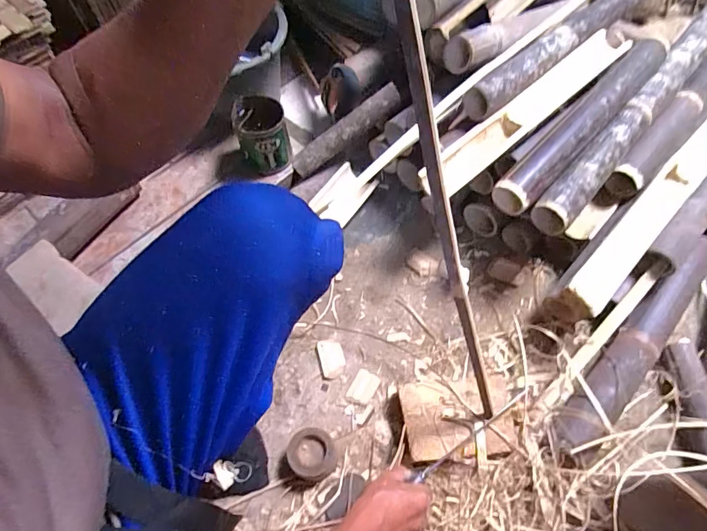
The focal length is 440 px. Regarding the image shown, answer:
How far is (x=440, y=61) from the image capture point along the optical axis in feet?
2.54

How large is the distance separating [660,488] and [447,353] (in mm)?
334

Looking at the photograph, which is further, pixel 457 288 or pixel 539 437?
pixel 539 437

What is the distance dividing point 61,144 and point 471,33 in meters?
0.65

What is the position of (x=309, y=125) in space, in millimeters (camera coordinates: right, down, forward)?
(-97, -309, 972)

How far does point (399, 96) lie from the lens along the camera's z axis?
2.730 feet

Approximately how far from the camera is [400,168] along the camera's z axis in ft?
2.90

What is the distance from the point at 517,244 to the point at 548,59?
0.33 metres

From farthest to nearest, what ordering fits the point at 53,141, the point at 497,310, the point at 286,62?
the point at 286,62
the point at 497,310
the point at 53,141

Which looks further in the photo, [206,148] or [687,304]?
[206,148]

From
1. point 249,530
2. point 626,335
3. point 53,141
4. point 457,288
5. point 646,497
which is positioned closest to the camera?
point 53,141

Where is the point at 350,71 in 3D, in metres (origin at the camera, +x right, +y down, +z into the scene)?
(-0.006, -0.371, 0.839)

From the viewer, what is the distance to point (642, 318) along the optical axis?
694 mm

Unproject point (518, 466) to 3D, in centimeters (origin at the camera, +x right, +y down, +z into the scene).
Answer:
(24.2, 29.5, 63.4)

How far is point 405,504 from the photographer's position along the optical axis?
20.09 inches

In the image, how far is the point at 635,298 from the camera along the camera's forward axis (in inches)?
27.92

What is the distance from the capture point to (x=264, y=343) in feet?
1.29

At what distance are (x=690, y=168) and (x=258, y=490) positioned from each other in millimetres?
883

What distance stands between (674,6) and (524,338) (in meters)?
1.08

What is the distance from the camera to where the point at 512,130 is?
744 mm

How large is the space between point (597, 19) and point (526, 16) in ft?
0.52

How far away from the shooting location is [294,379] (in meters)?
0.75

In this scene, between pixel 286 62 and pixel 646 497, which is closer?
pixel 646 497
